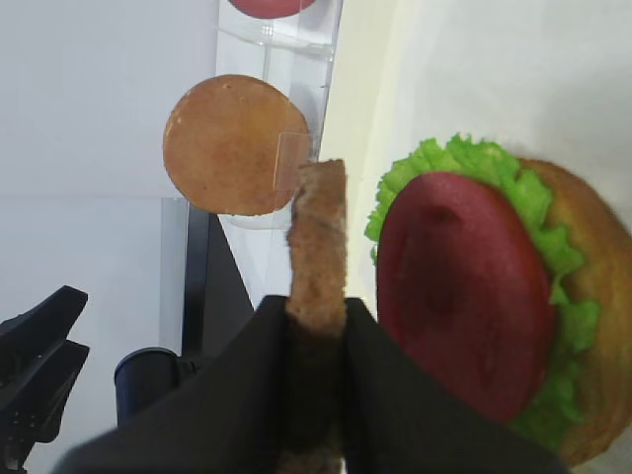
- What's the z-distance of the spot at pixel column 325, row 374 from the camera?
(A) 4.0 inches
(B) 2.2 inches
(C) 1.2 inches
- (A) 4.0 inches
- Give the depth of the spot at pixel column 492, row 318 relative to the camera.
(A) 5.1 inches
(B) 2.5 inches
- (A) 5.1 inches
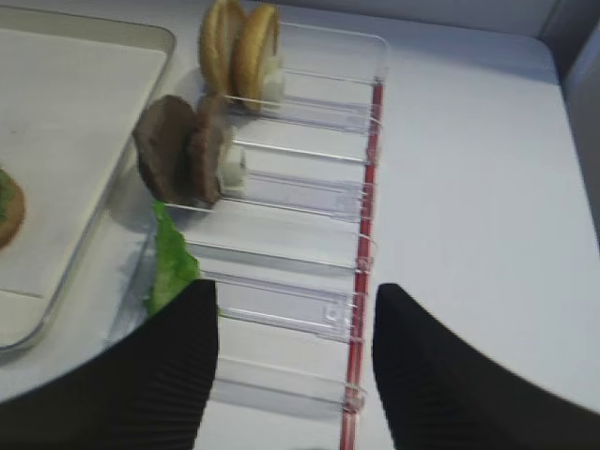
- What's the z-distance of the spot at pixel column 56, row 337 from the camera?
(A) 7.9 inches
(B) 13.8 inches
- (B) 13.8 inches
- Give the depth of the spot at pixel column 561, row 143 relative to the camera.
(A) 18.2 inches
(B) 30.2 inches
- (A) 18.2 inches
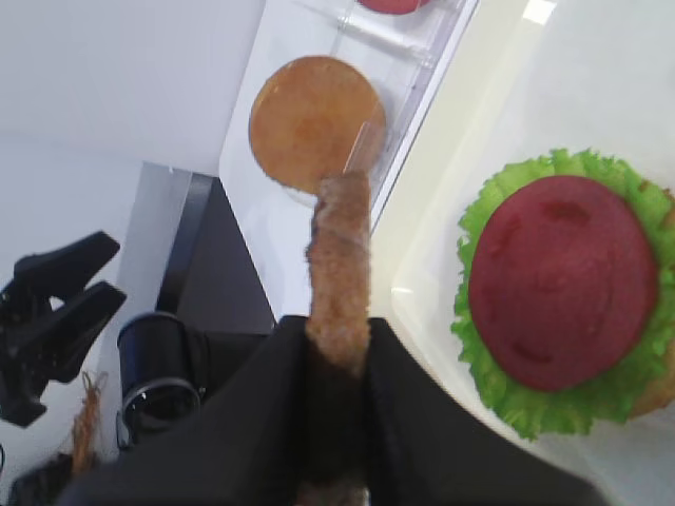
- What's the z-distance of the spot at pixel column 378, row 23 from the camera?
(A) 9.9 inches
(B) 16.4 inches
(C) 27.1 inches
- (B) 16.4 inches
- Give the depth of the spot at pixel column 504, row 33 relative to the camera.
(A) 23.6 inches
(B) 11.0 inches
- (B) 11.0 inches
